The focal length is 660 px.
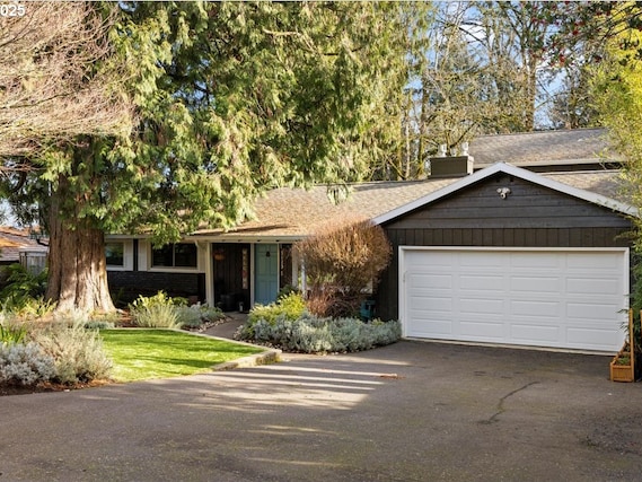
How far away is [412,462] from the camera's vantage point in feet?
18.2

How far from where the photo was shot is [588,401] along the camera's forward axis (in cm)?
823

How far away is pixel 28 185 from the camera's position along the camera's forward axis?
15.4 metres

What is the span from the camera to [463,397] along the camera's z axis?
27.6ft

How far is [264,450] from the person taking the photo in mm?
5863

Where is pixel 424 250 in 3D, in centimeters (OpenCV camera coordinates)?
(228, 20, 1434)

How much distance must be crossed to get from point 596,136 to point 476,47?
851cm

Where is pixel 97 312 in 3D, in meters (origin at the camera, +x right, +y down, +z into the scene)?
(-5.67, 1.81, 16.76)

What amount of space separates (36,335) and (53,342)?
45 cm

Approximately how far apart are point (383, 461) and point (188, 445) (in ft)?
5.91

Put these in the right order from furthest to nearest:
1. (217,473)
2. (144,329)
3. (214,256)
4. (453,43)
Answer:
(453,43)
(214,256)
(144,329)
(217,473)

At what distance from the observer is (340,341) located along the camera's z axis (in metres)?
12.8

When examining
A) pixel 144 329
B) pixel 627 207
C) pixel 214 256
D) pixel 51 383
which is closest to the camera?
pixel 51 383

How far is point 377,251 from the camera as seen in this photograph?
1398 cm

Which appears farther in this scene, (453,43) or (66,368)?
(453,43)

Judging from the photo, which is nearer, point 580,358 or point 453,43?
point 580,358

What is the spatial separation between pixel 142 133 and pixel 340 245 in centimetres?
492

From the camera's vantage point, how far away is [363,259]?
13774 millimetres

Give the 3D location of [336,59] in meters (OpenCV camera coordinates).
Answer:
(0.37, -4.24, 15.31)

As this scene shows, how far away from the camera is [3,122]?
919 centimetres

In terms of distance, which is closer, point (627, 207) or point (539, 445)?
point (539, 445)

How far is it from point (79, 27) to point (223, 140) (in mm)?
3709

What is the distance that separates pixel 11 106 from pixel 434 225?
852 centimetres
